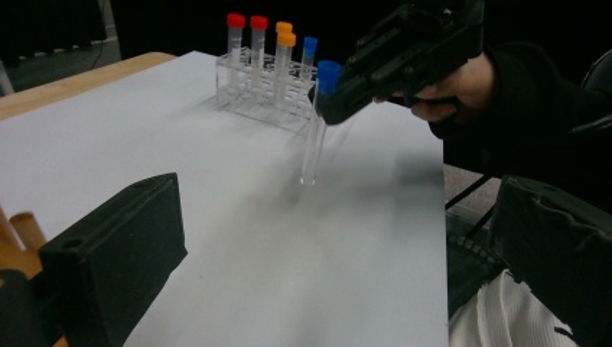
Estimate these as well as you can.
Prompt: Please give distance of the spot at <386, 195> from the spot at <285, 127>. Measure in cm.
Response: 17.0 centimetres

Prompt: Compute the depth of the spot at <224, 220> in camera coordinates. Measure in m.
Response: 0.286 metres

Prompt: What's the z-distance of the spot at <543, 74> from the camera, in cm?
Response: 26.3 centimetres

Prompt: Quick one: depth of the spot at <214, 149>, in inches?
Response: 14.7 inches

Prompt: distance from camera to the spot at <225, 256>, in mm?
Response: 255 millimetres

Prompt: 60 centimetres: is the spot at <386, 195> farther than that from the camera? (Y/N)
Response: N

